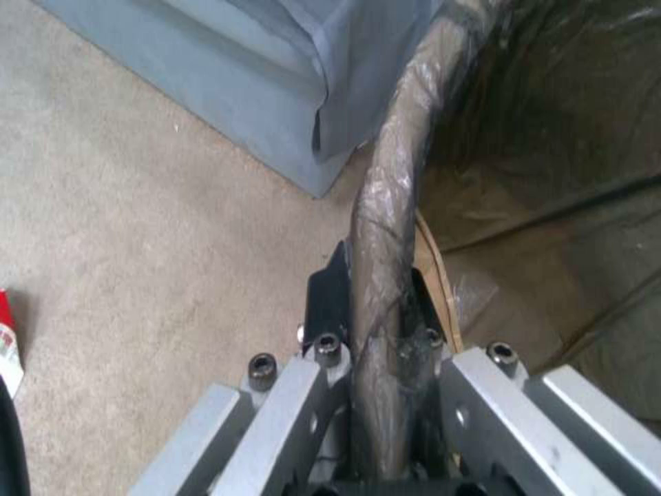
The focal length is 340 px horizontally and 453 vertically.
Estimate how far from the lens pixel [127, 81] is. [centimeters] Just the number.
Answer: 56.7
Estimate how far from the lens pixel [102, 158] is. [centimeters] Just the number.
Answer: 49.9
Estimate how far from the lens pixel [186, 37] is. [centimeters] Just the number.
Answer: 40.6
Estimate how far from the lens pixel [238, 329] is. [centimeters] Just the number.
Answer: 41.5
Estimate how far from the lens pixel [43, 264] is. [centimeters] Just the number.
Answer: 42.5
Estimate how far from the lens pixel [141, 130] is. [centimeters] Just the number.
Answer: 52.7
